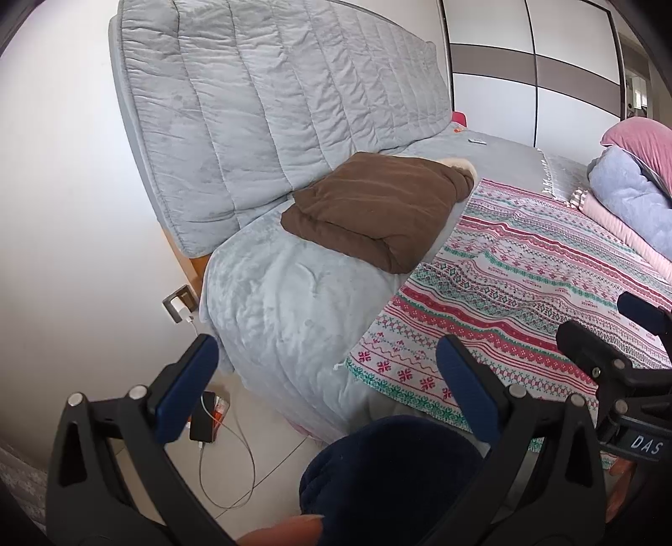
Find a grey plush bedcover and give the pixel.
(286, 302)

the depth at the wall socket in inches?
The wall socket is at a depth of 23.3in.

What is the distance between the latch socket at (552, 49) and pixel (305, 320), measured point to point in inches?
This photo doesn't show any latch socket.

